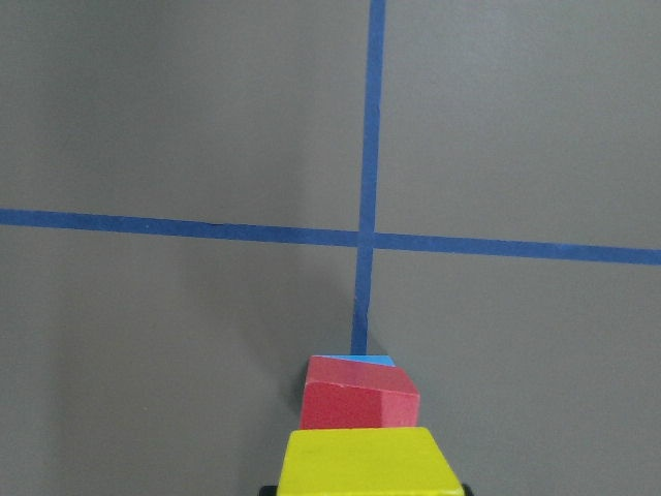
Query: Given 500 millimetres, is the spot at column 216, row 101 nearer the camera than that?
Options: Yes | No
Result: Yes
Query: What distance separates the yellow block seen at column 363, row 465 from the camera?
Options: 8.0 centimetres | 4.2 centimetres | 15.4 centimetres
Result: 15.4 centimetres
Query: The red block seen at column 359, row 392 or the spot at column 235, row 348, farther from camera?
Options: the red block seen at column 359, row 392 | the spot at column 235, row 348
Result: the spot at column 235, row 348
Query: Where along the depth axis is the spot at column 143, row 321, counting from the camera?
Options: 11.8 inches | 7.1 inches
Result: 11.8 inches
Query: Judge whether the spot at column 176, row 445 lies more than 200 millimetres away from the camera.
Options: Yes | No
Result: Yes
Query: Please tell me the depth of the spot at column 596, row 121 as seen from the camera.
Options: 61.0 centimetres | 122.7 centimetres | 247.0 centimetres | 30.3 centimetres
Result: 30.3 centimetres
